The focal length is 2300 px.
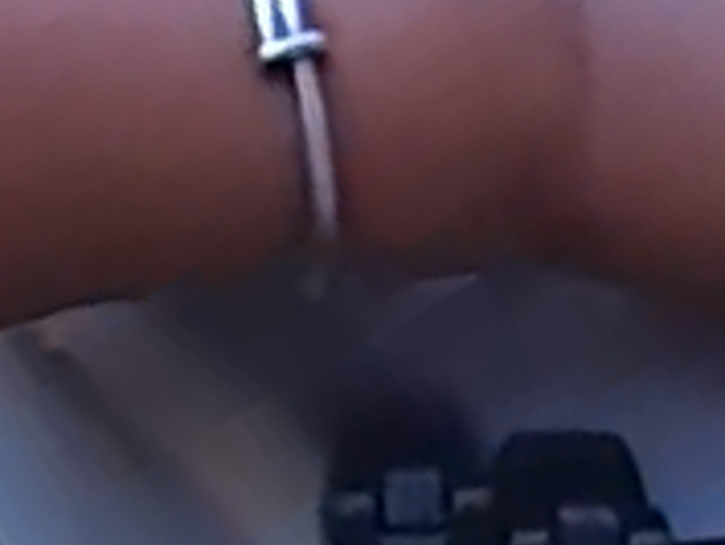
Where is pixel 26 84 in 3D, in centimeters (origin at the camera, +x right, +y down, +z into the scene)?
(-4.1, -2.3, 27.7)

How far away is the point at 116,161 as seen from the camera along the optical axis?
0.924 ft

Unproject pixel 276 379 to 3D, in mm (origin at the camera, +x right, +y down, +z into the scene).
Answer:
(-13, 16, 341)

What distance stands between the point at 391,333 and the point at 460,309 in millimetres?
11

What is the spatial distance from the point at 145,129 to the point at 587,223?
0.061 meters

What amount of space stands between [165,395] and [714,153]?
92mm

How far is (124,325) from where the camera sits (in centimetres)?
33.9

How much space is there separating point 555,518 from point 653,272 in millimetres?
37

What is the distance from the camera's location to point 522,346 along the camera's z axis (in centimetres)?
34.4

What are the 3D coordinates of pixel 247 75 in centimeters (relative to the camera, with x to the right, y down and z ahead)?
(-1.4, -2.4, 28.4)

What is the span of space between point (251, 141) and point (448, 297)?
6.6cm

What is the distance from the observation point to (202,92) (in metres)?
0.282

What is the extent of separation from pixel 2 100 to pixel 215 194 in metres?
0.032

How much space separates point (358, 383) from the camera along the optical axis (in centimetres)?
34.2

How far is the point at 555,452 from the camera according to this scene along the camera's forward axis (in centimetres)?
32.7

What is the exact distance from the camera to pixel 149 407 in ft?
1.119

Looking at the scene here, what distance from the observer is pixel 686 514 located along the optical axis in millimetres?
335

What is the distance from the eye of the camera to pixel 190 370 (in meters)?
0.341
